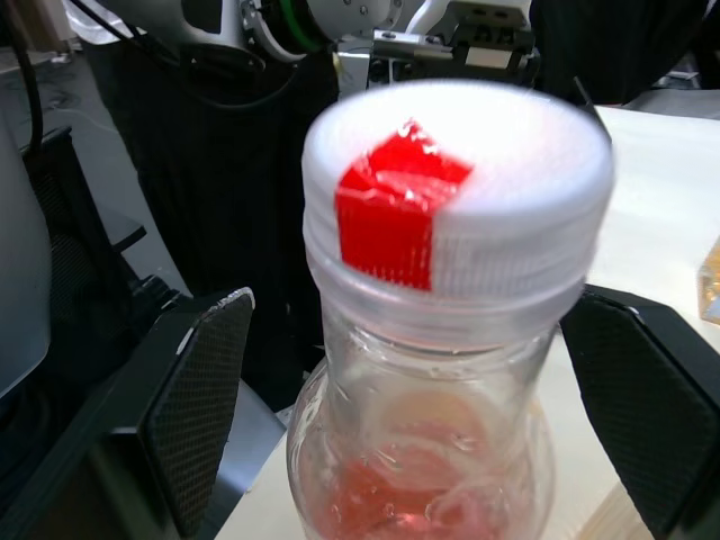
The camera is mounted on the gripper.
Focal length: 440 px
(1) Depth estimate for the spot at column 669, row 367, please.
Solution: About 6.4 cm from the camera.
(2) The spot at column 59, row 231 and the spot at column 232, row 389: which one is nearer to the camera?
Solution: Going with the spot at column 232, row 389.
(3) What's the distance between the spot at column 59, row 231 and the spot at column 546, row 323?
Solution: It comes to 48.8 cm.
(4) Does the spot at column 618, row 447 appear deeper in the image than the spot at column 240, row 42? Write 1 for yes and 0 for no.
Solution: 0
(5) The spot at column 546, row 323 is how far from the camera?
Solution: 7.2 cm.
